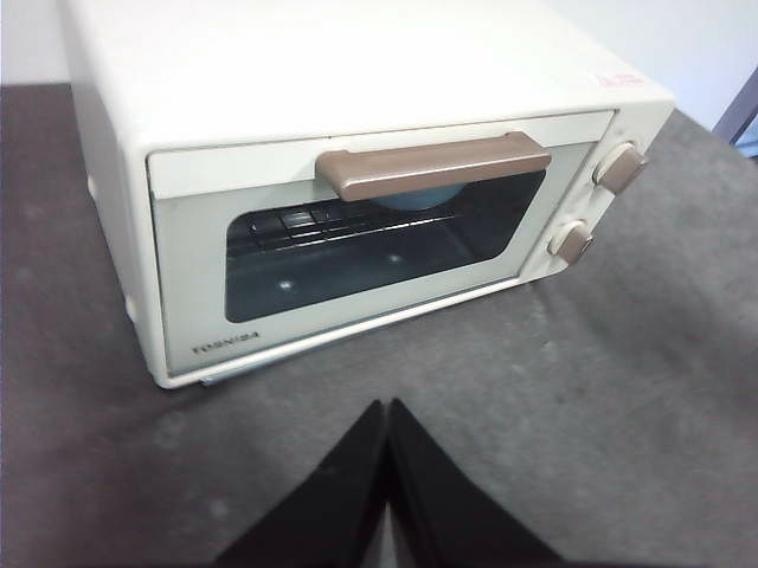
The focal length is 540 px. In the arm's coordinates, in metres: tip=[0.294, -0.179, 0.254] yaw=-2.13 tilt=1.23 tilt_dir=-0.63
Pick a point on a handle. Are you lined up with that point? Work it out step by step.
Handle: pixel (398, 170)
Going straight down, the gripper lands: below the image
Offset right in the image ≈ 0.009 m
Offset up in the image ≈ 0.158 m
Image right, in the arm's axes = (cos(yaw), sin(yaw)) = (cos(-2.13), sin(-2.13)) = (-0.531, -0.848)
Image up, in the arm's axes = (-sin(yaw), cos(yaw)) = (0.848, -0.531)
Move = offset right × image right + offset up × image up = 0.009 × (-0.531, -0.848) + 0.158 × (0.848, -0.531) = (0.129, -0.092) m
New position = tip + move = (0.294, -0.179) + (0.129, -0.092) = (0.423, -0.271) m
Length of the move = √(0.129² + (-0.092)²) = 0.158 m
Lined up (within 0.02 m)? 0.158 ≥ 0.02, so no
